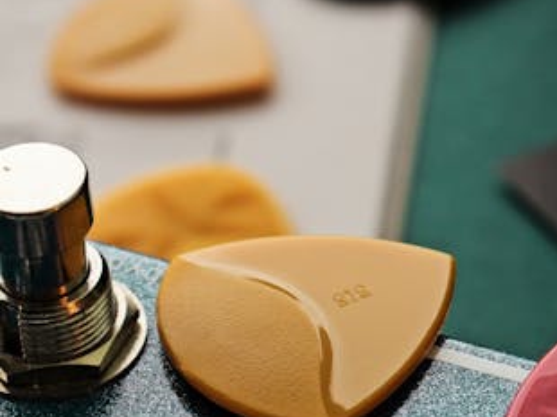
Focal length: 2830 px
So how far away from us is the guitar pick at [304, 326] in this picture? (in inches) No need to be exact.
11 in
